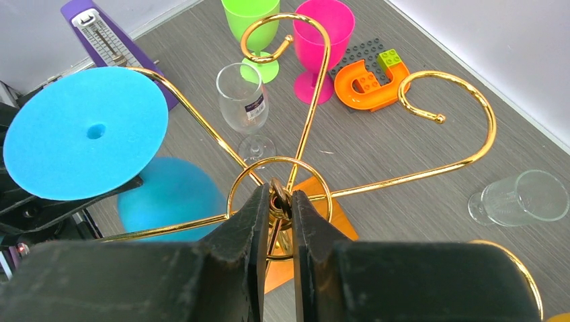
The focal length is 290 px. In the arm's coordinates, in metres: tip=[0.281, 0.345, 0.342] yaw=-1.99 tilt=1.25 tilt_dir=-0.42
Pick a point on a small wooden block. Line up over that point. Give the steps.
Small wooden block: pixel (279, 274)
Going straight down, the gripper lands at: (283, 247)
Gap right in the picture ≈ -0.006 m
Gap up in the picture ≈ -0.039 m
Picture right, in the arm's axes = (cos(yaw), sin(yaw)) = (cos(-1.99), sin(-1.99)) = (-0.407, -0.913)
Picture up, in the arm's axes = (-sin(yaw), cos(yaw)) = (0.913, -0.407)
Move = gap right × picture right + gap up × picture up = -0.006 × (-0.407, -0.913) + (-0.039) × (0.913, -0.407) = (-0.033, 0.021) m
New position = tip + move = (0.281, 0.345) + (-0.033, 0.021) = (0.248, 0.366) m
Distance to move = √((-0.033)² + 0.021²) = 0.039 m
Lined up already (within 0.02 m)? 0.039 ≥ 0.02, so no
